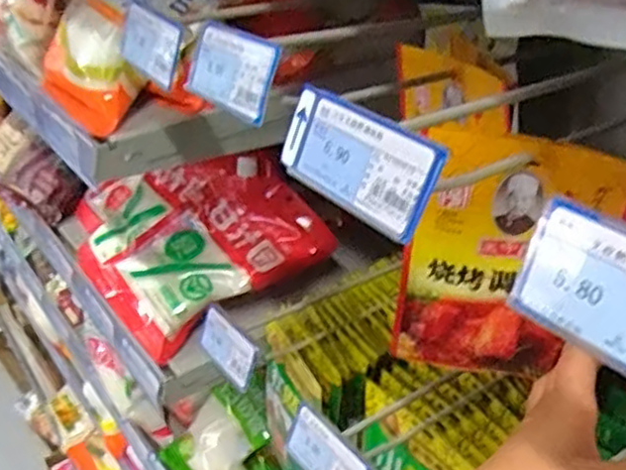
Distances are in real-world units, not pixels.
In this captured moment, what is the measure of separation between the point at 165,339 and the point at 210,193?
16.7 cm

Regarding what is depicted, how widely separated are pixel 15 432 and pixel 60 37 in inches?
66.70

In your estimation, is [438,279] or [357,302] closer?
[438,279]

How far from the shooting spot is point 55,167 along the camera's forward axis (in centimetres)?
98.1

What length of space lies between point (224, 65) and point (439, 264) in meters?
0.168

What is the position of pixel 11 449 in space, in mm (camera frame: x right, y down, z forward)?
(-861, 613, 1997)

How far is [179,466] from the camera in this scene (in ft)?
2.930

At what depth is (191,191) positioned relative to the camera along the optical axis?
79.3cm

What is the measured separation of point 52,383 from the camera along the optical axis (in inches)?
73.87

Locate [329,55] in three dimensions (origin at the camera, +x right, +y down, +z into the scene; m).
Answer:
(0.014, -0.158, 0.617)

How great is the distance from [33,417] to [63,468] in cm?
29.4

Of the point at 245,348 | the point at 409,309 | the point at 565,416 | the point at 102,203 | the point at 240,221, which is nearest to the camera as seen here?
the point at 565,416

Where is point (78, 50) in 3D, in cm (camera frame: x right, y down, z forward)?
(-20.3, -16.0, 61.1)

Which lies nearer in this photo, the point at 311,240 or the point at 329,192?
the point at 329,192

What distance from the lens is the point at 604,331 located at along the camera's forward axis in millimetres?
215

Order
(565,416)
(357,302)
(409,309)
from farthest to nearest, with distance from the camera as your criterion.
(357,302) > (409,309) > (565,416)

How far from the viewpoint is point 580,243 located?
221 millimetres

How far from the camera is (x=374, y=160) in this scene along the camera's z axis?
29.0 centimetres

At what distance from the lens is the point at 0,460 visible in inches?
79.01

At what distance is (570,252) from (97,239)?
27.52 inches

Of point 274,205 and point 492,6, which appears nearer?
point 492,6

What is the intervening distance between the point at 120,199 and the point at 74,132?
0.341 m

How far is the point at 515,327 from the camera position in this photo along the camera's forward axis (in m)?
0.425
